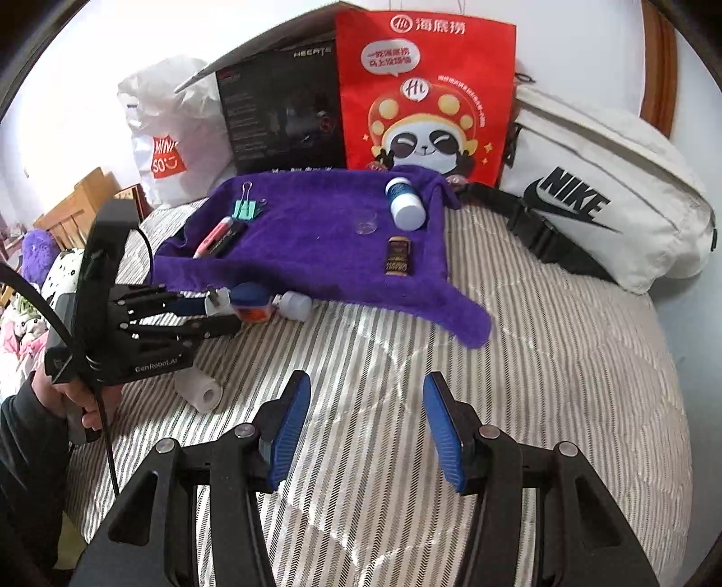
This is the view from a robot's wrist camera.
Q: In the real world, how wide is the small white-capped container at (407, 208)?
(1) 6.8 cm
(2) 1.9 cm
(3) 3.6 cm
(4) 1.0 cm
A: (3)
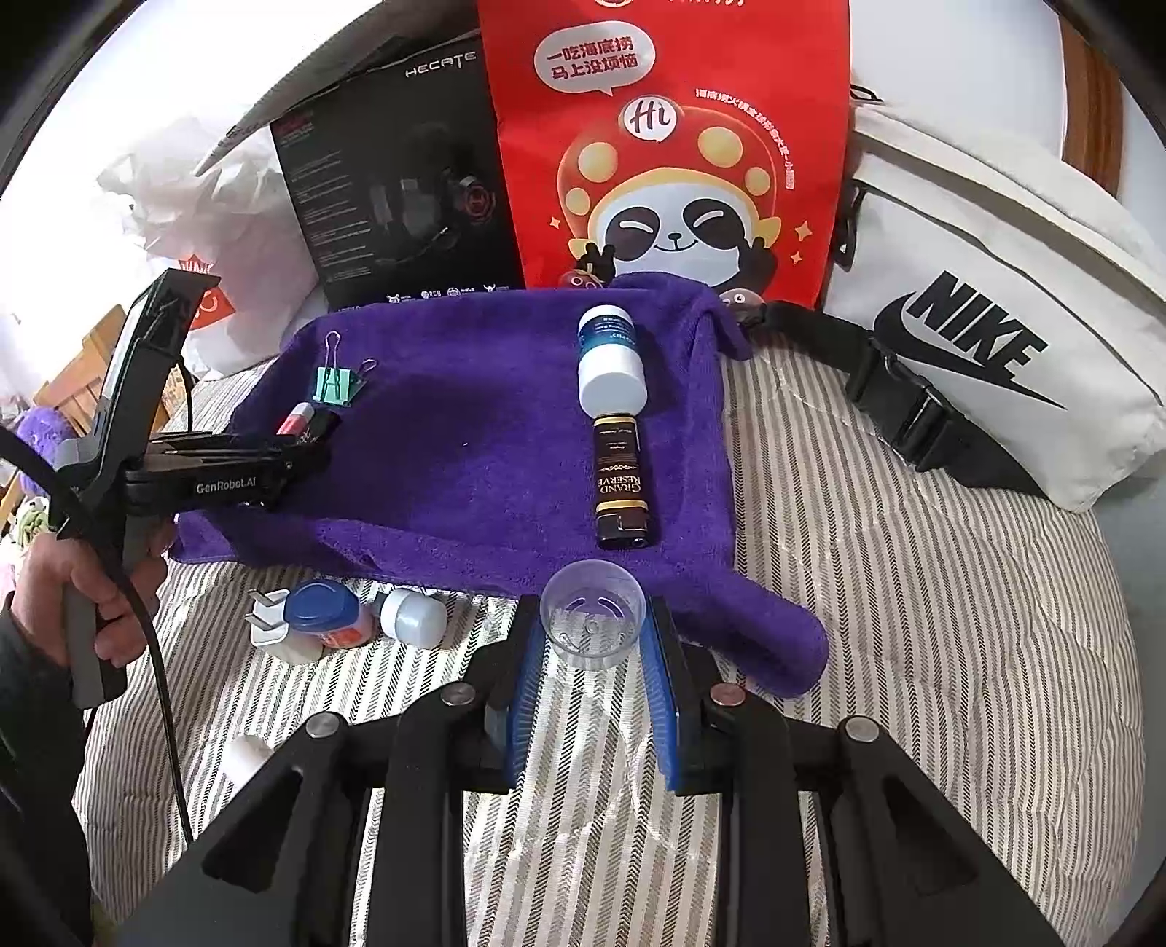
Q: In the real world, how wide is the small white bottle at (613, 386)?
(1) 3.3 cm
(2) 4.6 cm
A: (1)
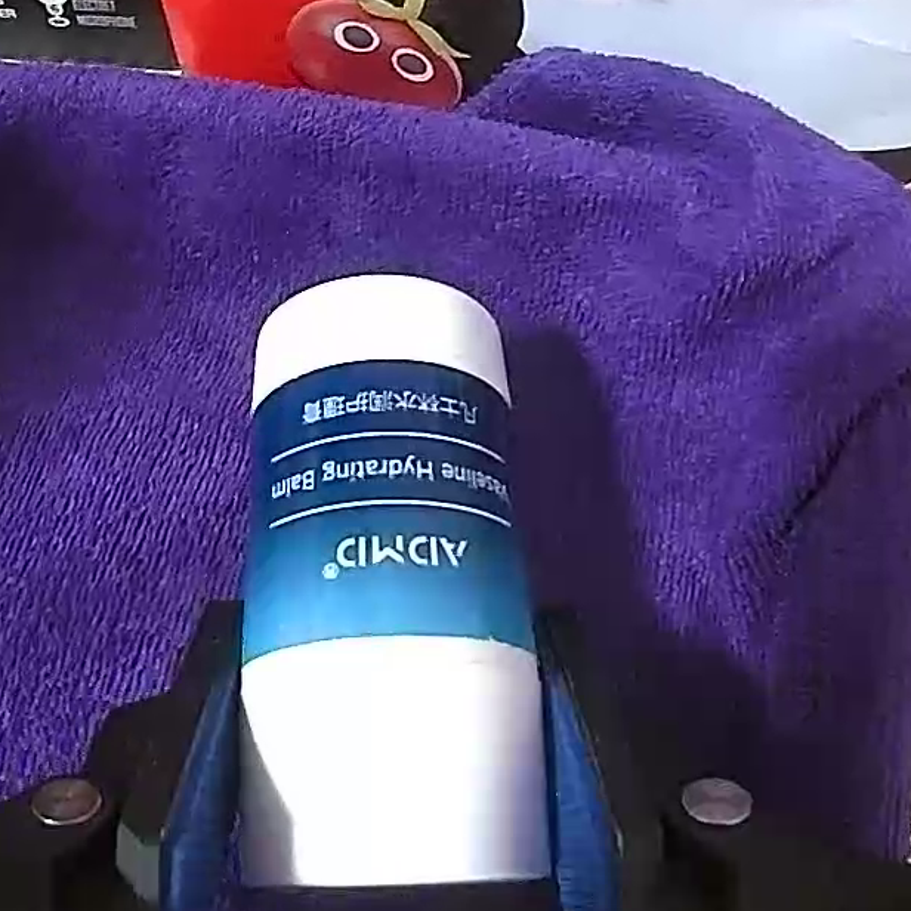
Q: In the real world, how wide is the balm tube?
(1) 1.6 cm
(2) 3.2 cm
(3) 0.8 cm
(4) 0.4 cm
A: (2)
